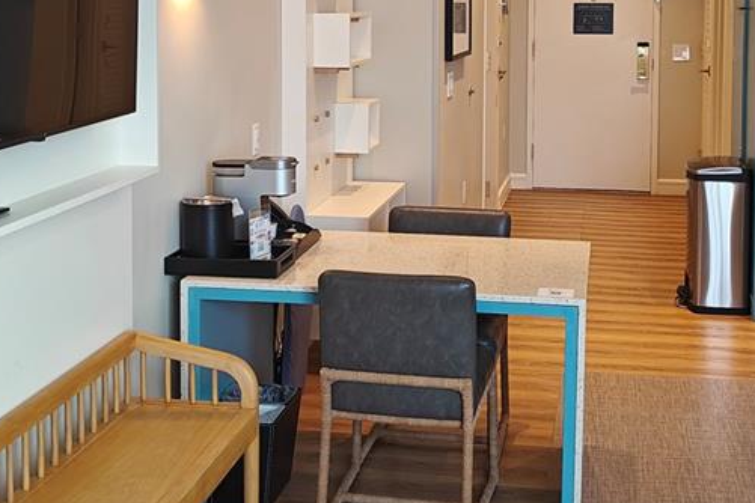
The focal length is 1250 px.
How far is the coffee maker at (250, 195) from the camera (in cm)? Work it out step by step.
Edge pixels: (208, 180), (298, 180)
True size: about 31.3 cm
Apparent size = 298 - 208 = 90 px
Distance = focal length * true size / apparent size = 1250 * 31.3 / 90 = 434.7 cm
